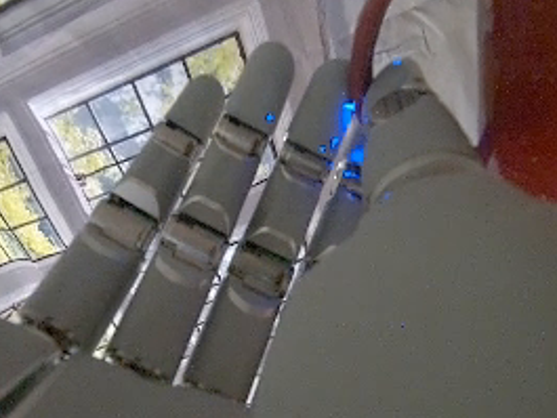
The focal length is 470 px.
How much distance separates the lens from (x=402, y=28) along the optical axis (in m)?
0.57

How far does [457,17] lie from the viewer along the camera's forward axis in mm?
568

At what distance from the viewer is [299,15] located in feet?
1.81

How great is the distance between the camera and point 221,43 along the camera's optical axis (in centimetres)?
55.7

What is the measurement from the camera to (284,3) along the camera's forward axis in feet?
1.79

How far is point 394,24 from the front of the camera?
56.5 cm

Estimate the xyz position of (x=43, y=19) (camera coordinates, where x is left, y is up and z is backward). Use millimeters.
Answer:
(272, 198, -544)

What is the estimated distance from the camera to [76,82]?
57.0cm

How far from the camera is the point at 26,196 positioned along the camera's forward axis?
0.63 meters

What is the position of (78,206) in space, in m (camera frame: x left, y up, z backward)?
(0.281, 0.001, -0.636)

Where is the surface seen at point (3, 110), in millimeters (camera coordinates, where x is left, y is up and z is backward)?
(353, 115, -586)

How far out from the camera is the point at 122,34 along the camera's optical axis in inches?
21.69
